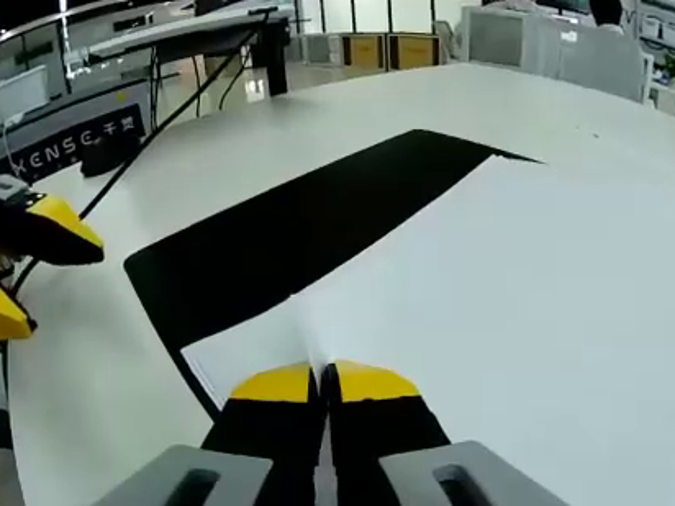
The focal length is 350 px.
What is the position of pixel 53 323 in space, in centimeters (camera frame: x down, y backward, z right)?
(4.6, -14.4, -16.0)

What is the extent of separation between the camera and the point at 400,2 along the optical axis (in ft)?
14.394

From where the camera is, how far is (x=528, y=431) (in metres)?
0.094

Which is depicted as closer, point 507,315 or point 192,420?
point 192,420

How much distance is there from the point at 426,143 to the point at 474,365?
0.255 metres

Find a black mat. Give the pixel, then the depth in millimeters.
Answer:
[289, 236], 204 millimeters

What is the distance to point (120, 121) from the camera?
4.181 feet

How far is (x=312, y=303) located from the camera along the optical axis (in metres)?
0.158

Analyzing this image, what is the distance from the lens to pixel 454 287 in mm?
159

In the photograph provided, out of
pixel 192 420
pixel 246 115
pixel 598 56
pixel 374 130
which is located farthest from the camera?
pixel 598 56

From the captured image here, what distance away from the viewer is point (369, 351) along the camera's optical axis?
0.135 metres

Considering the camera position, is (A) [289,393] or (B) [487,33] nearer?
(A) [289,393]

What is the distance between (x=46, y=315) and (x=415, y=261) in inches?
8.53

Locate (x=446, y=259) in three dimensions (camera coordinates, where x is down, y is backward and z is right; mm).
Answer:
(4, -176, 57)

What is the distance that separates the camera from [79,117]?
44.11 inches

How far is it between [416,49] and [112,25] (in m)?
5.003

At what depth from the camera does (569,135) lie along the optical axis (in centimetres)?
34.5

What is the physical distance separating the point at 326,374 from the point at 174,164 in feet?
0.966

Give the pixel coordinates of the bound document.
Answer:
(534,318)
